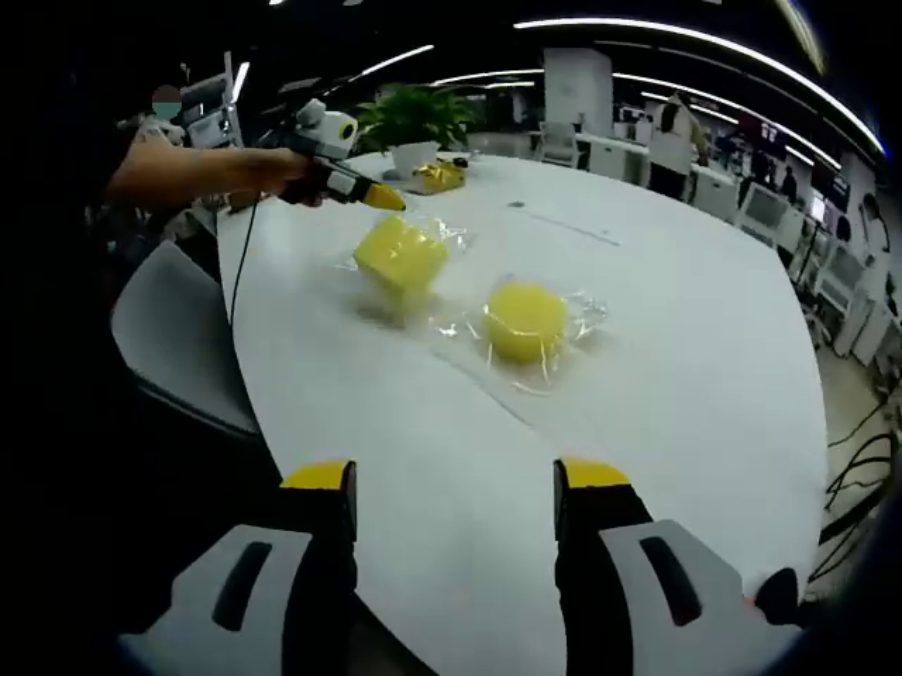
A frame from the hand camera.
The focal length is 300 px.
The round yellow silicone block near [524, 317] has a width of 7.3 cm.
Comparing the yellow square silicone block near [399, 254] and the round yellow silicone block near [524, 317], the smaller distance from the camera belongs to the round yellow silicone block.
The direct distance between the round yellow silicone block near [524, 317] and the yellow square silicone block near [399, 254] works out to 16.0 cm.
In this image, the depth of the potted plant is roughly 70.3 cm.
